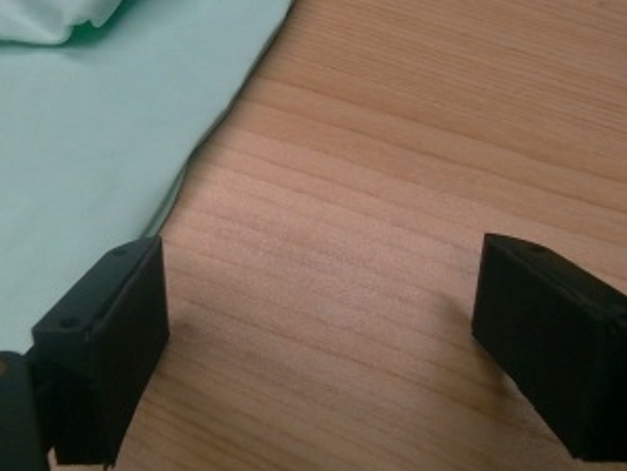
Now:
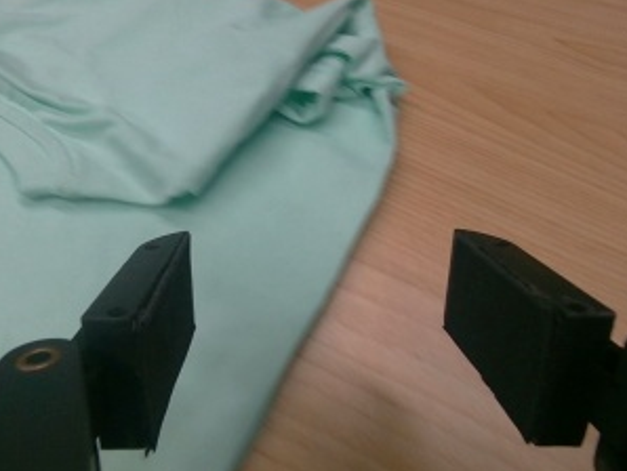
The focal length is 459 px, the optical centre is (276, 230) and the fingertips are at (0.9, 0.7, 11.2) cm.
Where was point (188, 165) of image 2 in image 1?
out of view
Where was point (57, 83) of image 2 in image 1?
out of view
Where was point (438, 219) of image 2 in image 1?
[349, 38]
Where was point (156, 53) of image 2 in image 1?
out of view
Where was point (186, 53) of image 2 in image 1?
out of view
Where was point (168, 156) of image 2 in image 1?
out of view
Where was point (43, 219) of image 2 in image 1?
out of view
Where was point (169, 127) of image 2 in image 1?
out of view
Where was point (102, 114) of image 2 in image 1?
out of view
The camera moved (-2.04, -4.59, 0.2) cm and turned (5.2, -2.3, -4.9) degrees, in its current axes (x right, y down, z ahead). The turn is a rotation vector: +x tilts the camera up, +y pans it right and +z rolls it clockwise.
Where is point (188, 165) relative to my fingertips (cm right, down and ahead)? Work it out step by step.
Match in image 1: out of view, so can't triangulate
Estimated depth ≈ 17.1 cm
Right of the camera = (x - centre x) × depth / focal length = (188 - 276) × 17.1 / 459 = -3.3 cm
Down from the camera = (y - centre y) × depth / focal length = (165 - 230) × 17.1 / 459 = -2.4 cm
From the fingertips = (right, down, depth) - fingertips = (-3.3, -2.4, 17.1) - (0.9, 0.7, 11.2) = (-4.2, -3.1, 5.9) cm
Is that point where the fingertips would close? no
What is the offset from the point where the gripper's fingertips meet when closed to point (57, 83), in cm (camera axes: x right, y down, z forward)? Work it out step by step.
Match in image 1: out of view, so can't triangulate
Estimated depth ≈ 19.7 cm
Right of the camera = (x - centre x) × depth / focal length = (57 - 276) × 19.7 / 459 = -9.4 cm
Down from the camera = (y - centre y) × depth / focal length = (83 - 230) × 19.7 / 459 = -6.3 cm
From the fingertips = (right, down, depth) - fingertips = (-9.4, -6.3, 19.7) - (0.9, 0.7, 11.2) = (-10.3, -7.0, 8.5) cm
Is that point where the fingertips would close? no
